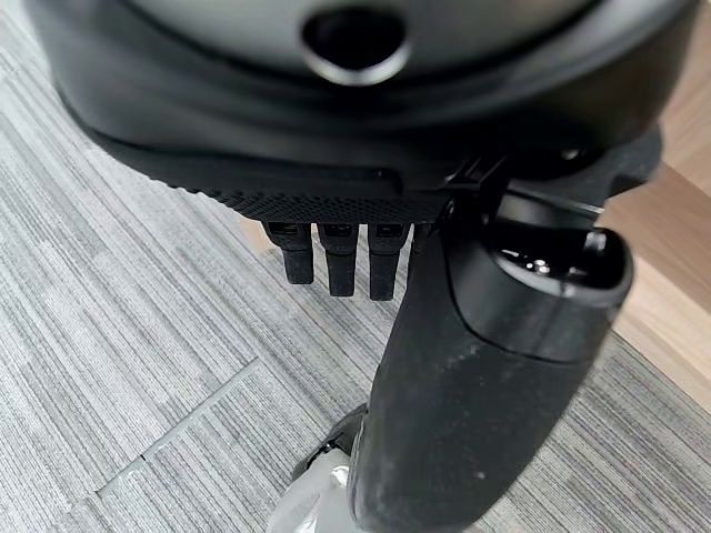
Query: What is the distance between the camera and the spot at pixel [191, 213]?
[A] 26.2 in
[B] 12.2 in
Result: [A]
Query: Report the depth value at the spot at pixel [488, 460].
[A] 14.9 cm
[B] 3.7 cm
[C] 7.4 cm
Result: [C]
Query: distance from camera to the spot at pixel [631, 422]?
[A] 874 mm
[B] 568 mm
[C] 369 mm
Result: [B]
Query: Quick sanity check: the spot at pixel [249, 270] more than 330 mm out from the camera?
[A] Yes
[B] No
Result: [A]
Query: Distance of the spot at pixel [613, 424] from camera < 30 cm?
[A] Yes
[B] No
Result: [B]
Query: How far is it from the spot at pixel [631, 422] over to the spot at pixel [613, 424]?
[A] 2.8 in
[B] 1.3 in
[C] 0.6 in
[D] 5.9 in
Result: [B]
